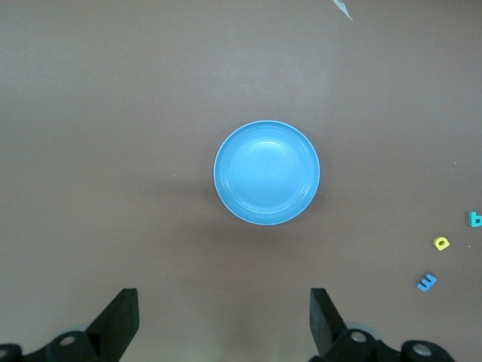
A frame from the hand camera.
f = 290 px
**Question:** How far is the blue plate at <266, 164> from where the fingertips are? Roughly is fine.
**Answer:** 41 cm.

